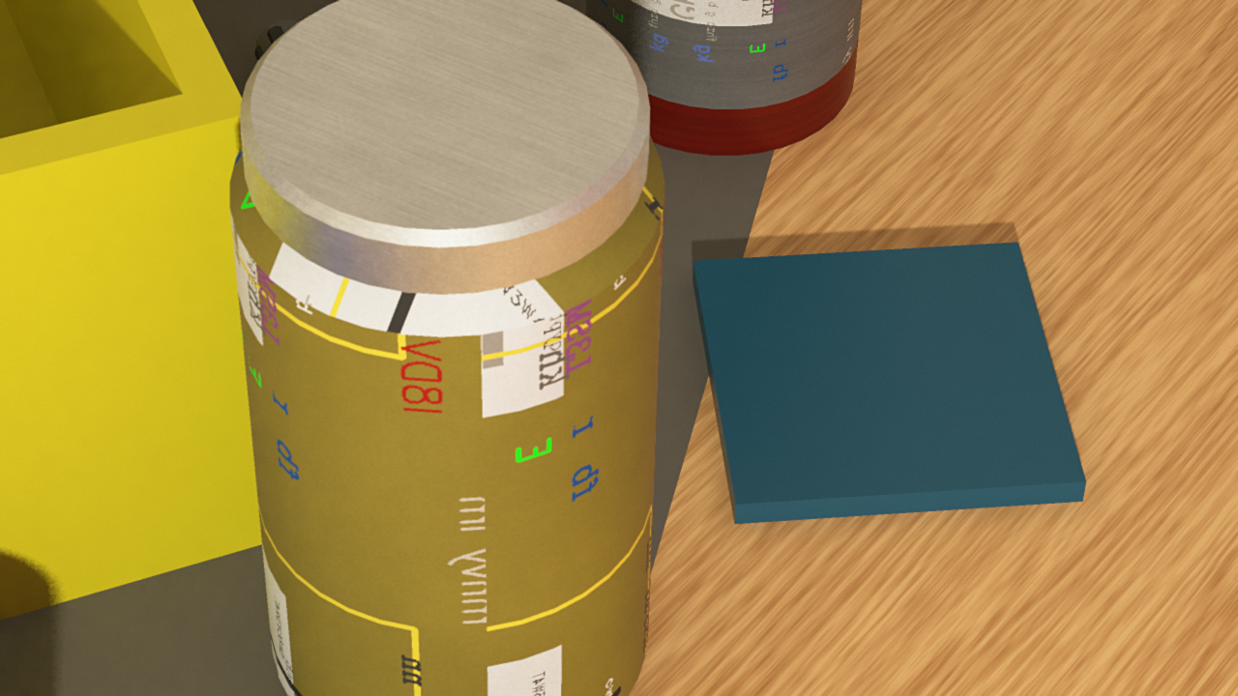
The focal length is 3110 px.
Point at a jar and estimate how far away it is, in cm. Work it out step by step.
Pixel: (452, 348)
Opposite edges: (244, 348), (658, 348)
Size in the image = 658 - 244 = 414 px
Actual size ≈ 7.6 cm
Distance from the camera = focal length * actual size / size in the image = 3110 * 7.6 / 414 = 57.1 cm
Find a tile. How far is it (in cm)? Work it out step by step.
Pixel: (883, 384)
Opposite edges: (712, 392), (1054, 370)
Size in the image = sqrt((1054 - 712)^2 + (392 - 370)^2) = 343 px
Actual size ≈ 7.8 cm
Distance from the camera = focal length * actual size / size in the image = 3110 * 7.8 / 343 = 70.7 cm
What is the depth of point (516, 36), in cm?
55.7
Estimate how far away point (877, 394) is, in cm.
69.5
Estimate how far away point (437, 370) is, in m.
0.537
